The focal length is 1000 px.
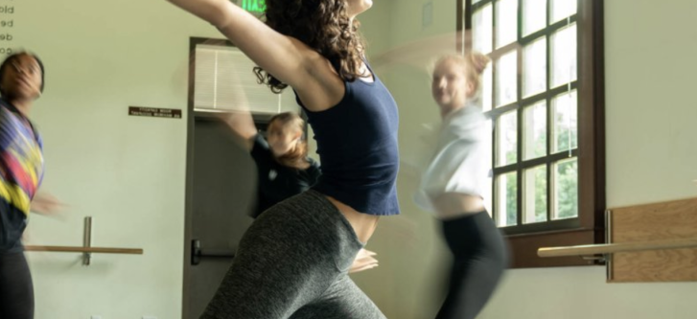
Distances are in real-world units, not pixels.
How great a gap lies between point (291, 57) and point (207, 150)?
5494 millimetres

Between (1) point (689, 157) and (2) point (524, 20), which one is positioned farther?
(2) point (524, 20)

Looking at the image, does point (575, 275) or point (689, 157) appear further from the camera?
point (575, 275)

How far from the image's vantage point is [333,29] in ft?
5.12

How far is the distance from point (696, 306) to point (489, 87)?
2239 mm

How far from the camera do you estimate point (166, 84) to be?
6.82 meters

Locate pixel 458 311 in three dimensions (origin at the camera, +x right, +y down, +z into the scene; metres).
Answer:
(0.31, 0.43, 2.81)

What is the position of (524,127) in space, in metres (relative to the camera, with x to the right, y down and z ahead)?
(0.92, -0.16, 5.24)

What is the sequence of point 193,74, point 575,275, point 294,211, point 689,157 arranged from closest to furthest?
point 294,211, point 689,157, point 575,275, point 193,74

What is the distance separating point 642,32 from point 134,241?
12.4 ft

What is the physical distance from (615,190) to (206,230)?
10.7ft

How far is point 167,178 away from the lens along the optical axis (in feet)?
22.2

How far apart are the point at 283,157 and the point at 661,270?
1.57 meters

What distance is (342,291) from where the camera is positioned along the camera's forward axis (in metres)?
1.60

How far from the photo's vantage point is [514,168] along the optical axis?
540 cm

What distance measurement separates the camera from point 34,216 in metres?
6.57

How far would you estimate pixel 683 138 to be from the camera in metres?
3.96

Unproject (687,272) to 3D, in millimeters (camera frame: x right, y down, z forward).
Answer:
(1298, 433, 3857)

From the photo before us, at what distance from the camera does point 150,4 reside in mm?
6888

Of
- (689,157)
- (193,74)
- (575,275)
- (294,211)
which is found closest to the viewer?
(294,211)

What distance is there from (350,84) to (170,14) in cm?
560

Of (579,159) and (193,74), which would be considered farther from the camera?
(193,74)

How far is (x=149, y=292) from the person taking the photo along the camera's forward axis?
6.64 metres
